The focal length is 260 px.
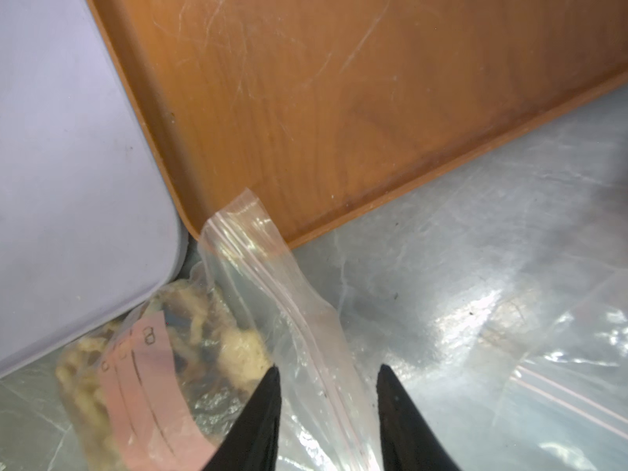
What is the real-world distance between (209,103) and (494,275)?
0.149 meters

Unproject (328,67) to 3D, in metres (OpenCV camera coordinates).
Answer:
(0.007, -0.069, 0.113)

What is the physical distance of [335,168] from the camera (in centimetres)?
11.7

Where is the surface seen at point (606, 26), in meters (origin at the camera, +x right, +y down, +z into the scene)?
(0.106, -0.071, 0.087)

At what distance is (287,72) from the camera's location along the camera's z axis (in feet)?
0.387

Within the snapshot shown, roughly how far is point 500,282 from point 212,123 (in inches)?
5.79

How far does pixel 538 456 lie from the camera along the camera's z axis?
0.110 m

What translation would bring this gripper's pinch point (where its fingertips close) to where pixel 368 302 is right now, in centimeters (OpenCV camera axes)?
(1.9, -2.0, 2.6)

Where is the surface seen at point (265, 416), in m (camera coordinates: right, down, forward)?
(-0.013, 0.047, 0.075)

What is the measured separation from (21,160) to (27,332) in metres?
0.098

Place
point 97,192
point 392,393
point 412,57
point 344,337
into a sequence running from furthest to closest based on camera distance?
point 97,192, point 344,337, point 412,57, point 392,393

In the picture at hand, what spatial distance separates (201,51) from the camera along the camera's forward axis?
127 mm

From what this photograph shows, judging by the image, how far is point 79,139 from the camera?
151 mm

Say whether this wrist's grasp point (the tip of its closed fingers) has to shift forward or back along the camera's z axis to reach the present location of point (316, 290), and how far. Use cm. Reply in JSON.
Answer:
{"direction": "forward", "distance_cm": 3.2}

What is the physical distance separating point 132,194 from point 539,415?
0.714ft

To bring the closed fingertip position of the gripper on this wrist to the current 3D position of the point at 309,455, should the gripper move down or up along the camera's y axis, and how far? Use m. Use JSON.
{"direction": "down", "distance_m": 0.050}

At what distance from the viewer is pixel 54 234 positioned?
16.3 cm

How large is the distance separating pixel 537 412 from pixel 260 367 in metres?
0.122

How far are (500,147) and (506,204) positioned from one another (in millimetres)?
22

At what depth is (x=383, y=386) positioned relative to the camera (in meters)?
0.083

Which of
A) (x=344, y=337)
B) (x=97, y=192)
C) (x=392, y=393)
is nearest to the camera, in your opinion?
(x=392, y=393)

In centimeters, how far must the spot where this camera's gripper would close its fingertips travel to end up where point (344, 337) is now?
3.2

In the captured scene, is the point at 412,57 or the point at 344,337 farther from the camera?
the point at 344,337

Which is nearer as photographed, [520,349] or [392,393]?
[392,393]

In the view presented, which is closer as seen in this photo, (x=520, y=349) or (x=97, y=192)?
(x=520, y=349)

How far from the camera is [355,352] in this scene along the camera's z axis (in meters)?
0.126

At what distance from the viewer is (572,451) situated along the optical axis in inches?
4.19
